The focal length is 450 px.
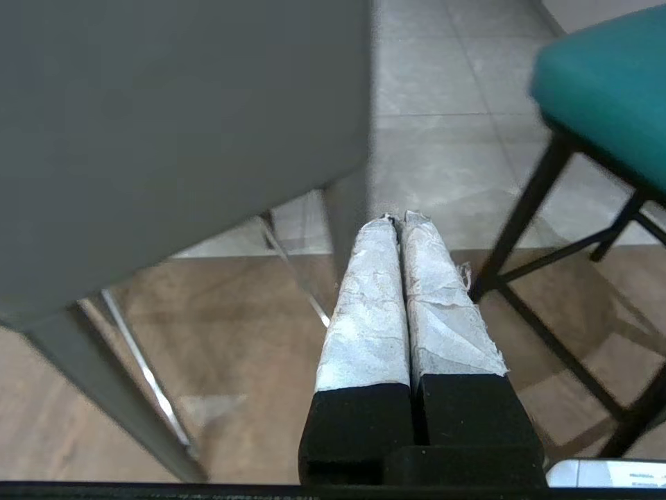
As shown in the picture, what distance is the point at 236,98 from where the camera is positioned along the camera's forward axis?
37.2 cm

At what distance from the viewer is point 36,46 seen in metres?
0.279

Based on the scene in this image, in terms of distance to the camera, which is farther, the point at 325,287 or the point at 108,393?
the point at 325,287

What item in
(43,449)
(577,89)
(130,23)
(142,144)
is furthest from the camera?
(43,449)

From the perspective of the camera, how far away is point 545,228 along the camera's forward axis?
1.159 metres

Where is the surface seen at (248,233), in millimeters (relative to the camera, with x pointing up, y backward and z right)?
(42, -1197, -218)

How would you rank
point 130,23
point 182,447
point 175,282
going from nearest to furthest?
point 130,23 < point 182,447 < point 175,282

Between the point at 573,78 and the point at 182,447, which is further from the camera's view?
the point at 182,447

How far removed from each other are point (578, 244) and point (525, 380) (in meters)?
0.312

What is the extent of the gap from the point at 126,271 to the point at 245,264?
0.704 meters

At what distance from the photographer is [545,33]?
1870mm

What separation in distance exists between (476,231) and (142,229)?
931mm

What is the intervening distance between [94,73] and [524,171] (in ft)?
4.108

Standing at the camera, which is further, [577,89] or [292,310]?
[292,310]

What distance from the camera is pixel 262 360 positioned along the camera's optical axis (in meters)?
0.962

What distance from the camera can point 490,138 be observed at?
1433mm

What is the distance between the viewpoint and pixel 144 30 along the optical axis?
304 mm

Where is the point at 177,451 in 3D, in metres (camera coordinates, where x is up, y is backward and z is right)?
(-0.298, -0.675, -0.229)

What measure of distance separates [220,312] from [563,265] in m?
0.823

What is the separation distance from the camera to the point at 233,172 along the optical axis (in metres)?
0.419

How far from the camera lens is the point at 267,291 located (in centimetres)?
107.3

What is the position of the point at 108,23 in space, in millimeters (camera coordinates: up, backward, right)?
(141, -290, -140)

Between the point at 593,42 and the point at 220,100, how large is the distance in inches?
17.39
